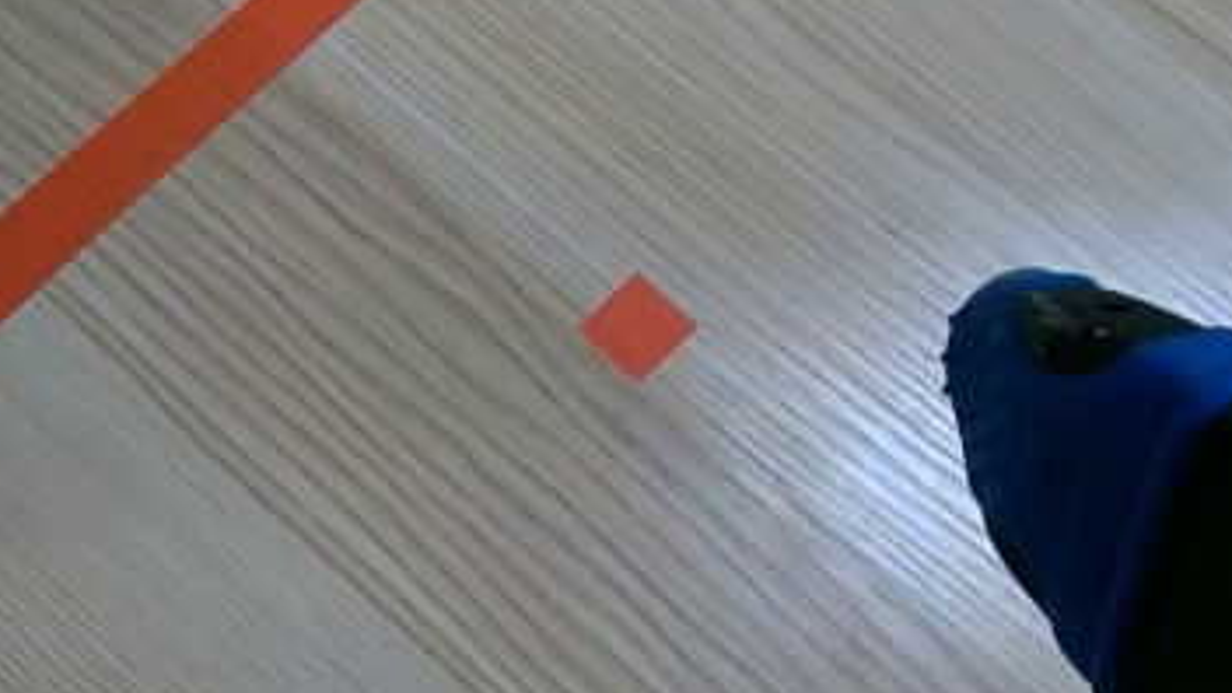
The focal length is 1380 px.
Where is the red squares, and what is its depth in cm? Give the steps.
Location: (635, 330)
Edges: (604, 298), (666, 360)
Size in the image = sqrt((666 - 604)**2 + (360 - 298)**2) = 88 px
Actual size ~ 2.0 cm
Distance = focal length * actual size / size in the image = 1380 * 2.0 / 88 = 31.4 cm
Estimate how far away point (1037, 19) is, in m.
0.352
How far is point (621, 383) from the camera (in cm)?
31.1
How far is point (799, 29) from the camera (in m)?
0.345
